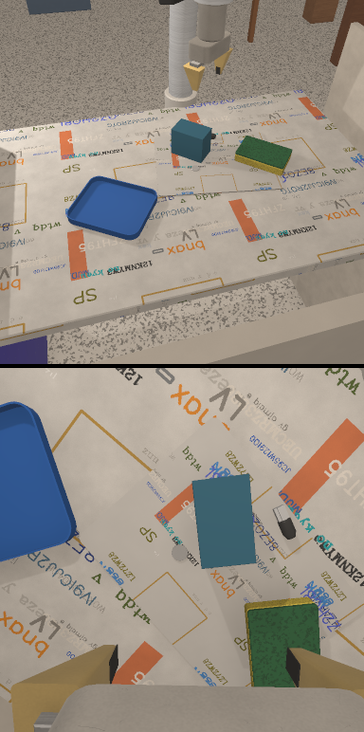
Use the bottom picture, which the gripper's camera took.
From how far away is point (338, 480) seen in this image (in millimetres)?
333

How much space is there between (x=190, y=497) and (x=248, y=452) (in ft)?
0.254

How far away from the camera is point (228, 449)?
32.7cm

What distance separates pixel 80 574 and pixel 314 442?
0.296 m

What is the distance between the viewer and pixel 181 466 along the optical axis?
33.2cm

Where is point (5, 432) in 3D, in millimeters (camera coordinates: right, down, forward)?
(-190, -127, 330)

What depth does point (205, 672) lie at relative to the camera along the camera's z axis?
377mm

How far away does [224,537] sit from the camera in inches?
10.85

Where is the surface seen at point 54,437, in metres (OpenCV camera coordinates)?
(-0.138, -0.121, 0.333)

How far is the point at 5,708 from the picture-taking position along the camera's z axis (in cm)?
62.2

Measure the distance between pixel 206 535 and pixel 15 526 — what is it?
0.736 feet

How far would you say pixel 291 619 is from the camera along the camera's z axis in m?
0.333

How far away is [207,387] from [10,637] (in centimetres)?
36.9

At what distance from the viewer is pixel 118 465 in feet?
1.104

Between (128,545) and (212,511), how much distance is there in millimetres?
121

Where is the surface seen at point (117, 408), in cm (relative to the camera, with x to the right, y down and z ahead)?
(-6.8, -14.9, 32.5)

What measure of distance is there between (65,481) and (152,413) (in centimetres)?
12.0

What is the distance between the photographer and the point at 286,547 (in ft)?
1.131
